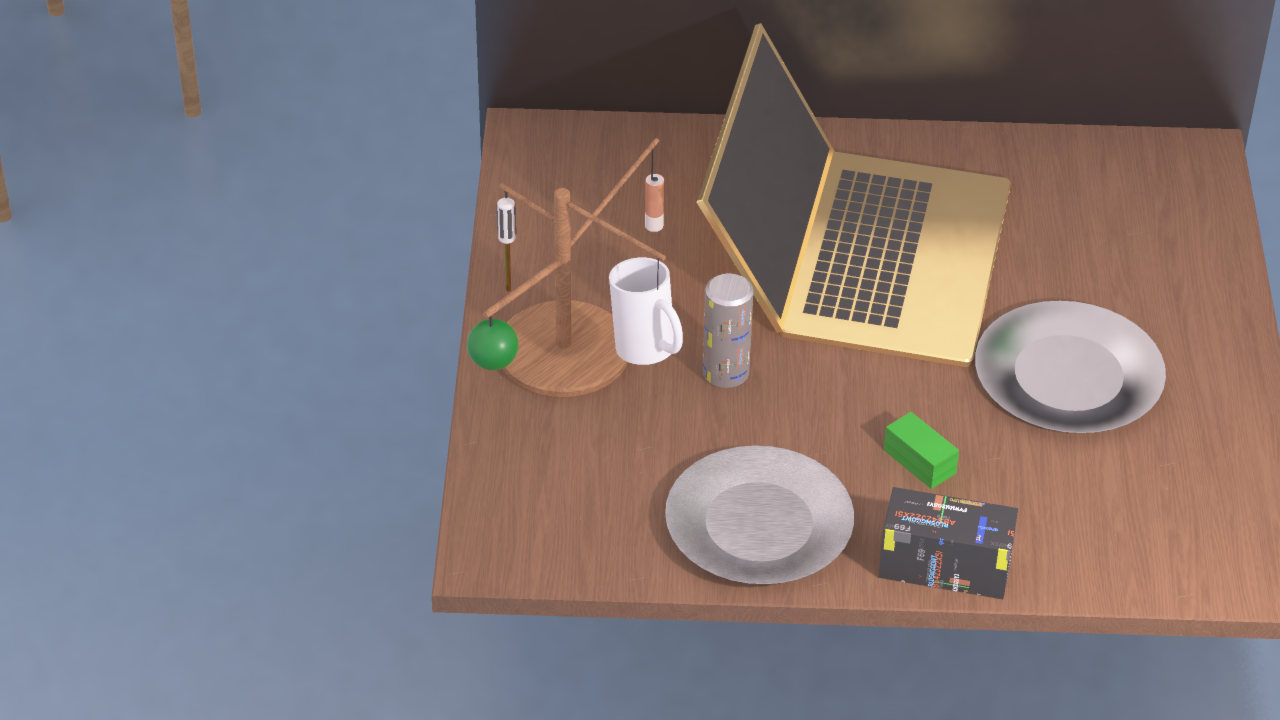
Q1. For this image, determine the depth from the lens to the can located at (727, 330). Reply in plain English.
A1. In camera coordinates, the can located at (727, 330) has a depth of 3.17 m.

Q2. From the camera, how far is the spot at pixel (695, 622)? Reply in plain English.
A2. The spot at pixel (695, 622) appears at a camera distance of 3.95 m.

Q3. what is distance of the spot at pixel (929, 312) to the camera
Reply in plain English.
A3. The camera sees the spot at pixel (929, 312) at a depth of 3.31 m.

